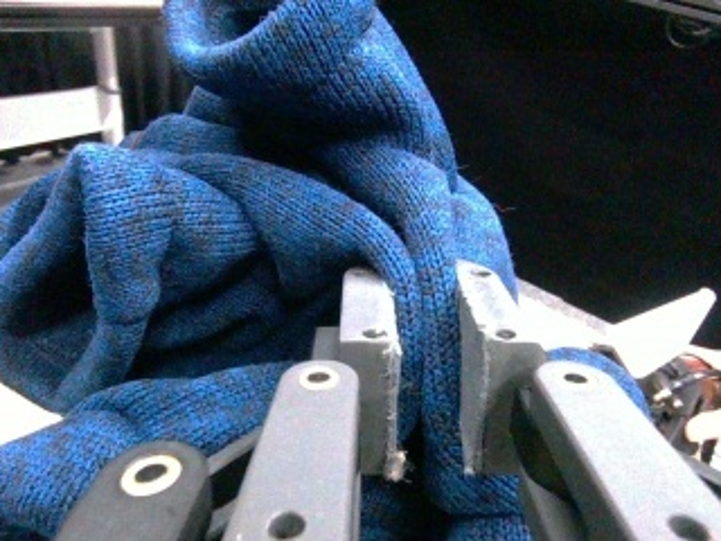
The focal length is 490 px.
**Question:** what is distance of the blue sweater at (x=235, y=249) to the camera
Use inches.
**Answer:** 4.2 in

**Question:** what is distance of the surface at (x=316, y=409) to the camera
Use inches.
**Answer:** 2.6 in

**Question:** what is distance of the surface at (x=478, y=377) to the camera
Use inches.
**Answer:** 3.2 in

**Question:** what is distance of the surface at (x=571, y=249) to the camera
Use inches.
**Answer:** 52.8 in

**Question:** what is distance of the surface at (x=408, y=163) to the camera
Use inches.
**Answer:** 4.4 in

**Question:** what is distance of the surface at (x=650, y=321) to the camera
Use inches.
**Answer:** 15.4 in

